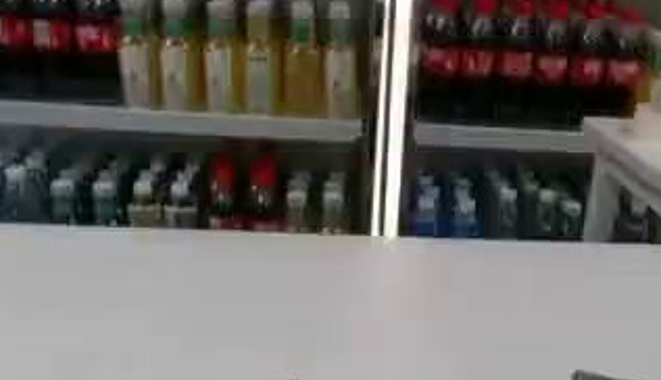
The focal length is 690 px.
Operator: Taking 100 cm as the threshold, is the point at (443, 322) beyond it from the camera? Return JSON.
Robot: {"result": false}
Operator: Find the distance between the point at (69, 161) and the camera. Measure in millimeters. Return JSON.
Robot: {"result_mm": 1495}
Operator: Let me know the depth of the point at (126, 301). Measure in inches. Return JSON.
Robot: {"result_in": 18.1}
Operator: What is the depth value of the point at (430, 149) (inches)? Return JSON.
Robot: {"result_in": 60.1}
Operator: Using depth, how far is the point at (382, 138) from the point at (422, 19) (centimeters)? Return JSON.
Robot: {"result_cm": 20.6}
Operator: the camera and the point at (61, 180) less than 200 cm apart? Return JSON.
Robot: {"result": true}
